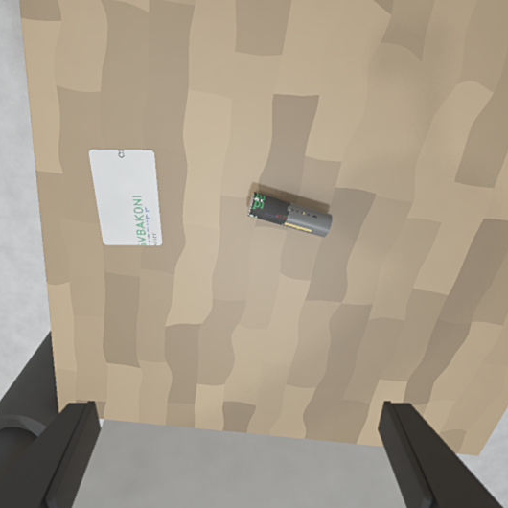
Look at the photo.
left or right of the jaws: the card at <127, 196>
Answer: Left.
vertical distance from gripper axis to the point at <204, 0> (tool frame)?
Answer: 12.2 cm up.
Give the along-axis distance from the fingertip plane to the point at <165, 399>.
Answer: Around 25.4 cm.
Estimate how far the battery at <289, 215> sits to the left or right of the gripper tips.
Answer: 4.2 cm right.
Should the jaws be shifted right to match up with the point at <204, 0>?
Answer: Nope.
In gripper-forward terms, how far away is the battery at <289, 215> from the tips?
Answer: Around 23.5 cm.
